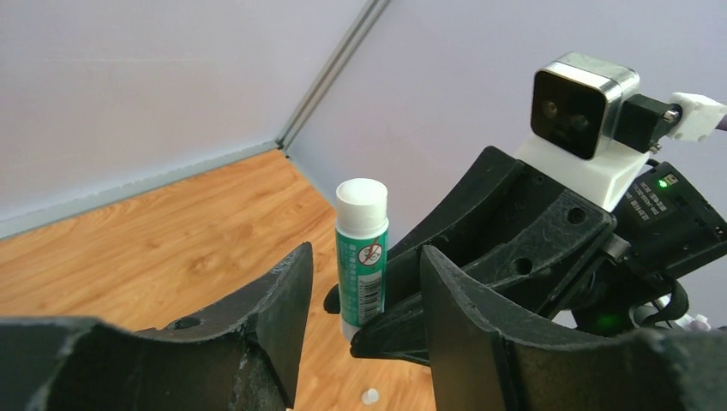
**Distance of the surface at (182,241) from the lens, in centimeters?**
The depth at the surface at (182,241) is 58.8 centimeters.

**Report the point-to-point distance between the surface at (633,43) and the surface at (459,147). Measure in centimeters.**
The estimated distance from the surface at (459,147) to the surface at (633,43) is 33.8 centimeters.

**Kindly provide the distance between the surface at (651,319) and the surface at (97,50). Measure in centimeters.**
The surface at (97,50) lies at a distance from the surface at (651,319) of about 54.9 centimeters.

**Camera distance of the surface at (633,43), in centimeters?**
The distance between the lens and the surface at (633,43) is 60.5 centimeters.

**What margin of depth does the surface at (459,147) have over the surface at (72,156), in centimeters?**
Measured from the camera, the surface at (459,147) sits behind the surface at (72,156) by 31.0 centimeters.

